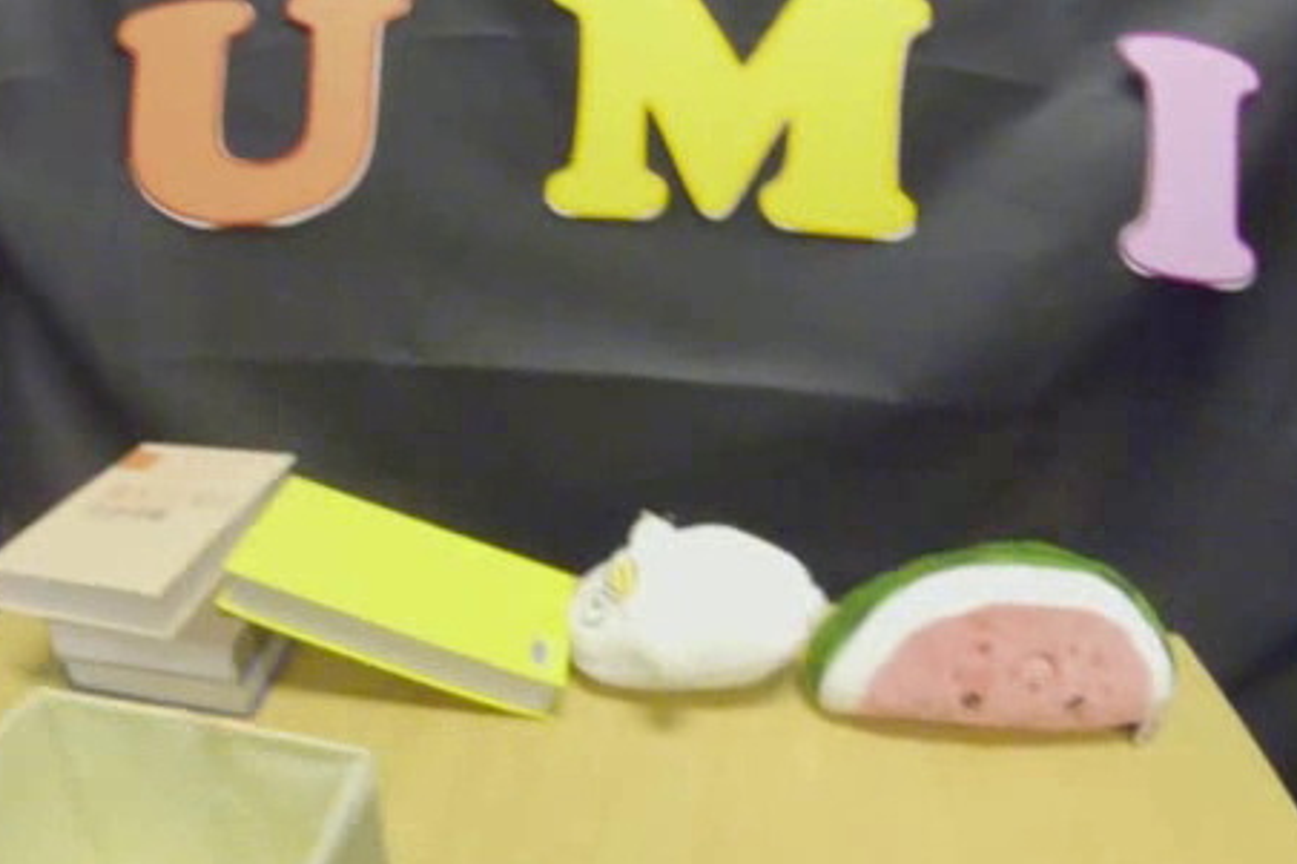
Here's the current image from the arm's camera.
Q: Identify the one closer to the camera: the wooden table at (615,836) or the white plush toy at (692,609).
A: The wooden table, I think.
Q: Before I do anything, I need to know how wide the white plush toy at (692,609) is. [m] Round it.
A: It measures about 0.18 metres.
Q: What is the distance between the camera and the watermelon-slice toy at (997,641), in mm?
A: I'd estimate 620 millimetres.
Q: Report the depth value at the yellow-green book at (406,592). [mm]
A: Estimated at 673 millimetres.
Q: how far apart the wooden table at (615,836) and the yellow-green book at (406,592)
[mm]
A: That's roughly 256 millimetres.
